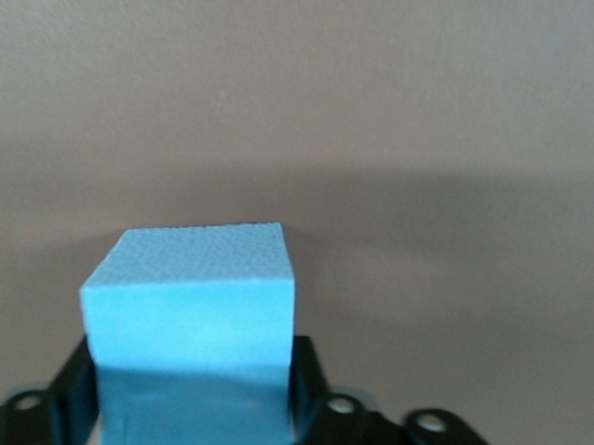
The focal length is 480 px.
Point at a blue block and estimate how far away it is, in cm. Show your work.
Pixel: (186, 305)
Endpoints: (93, 356), (290, 349)
Apparent size = √((290 − 93)² + (356 − 349)²) = 197 px
Physical size ≈ 5.5 cm
Distance from the camera = focal length × physical size ÷ apparent size = 480 × 5.5 ÷ 197 = 13.4 cm
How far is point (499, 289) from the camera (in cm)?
18.9
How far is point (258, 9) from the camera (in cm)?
17.2
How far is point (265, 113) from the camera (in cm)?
17.8
